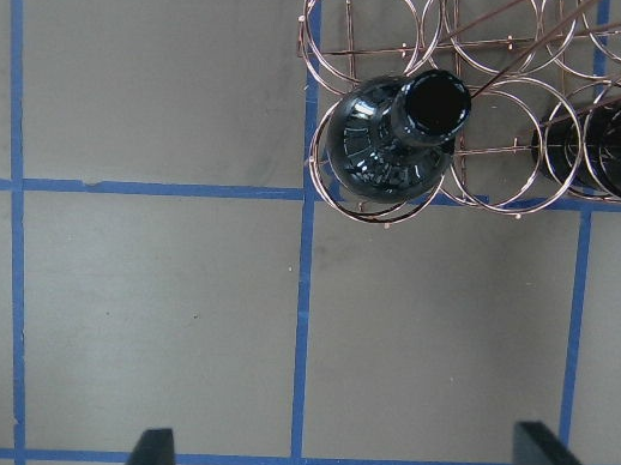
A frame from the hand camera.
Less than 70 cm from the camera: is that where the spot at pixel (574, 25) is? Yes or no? Yes
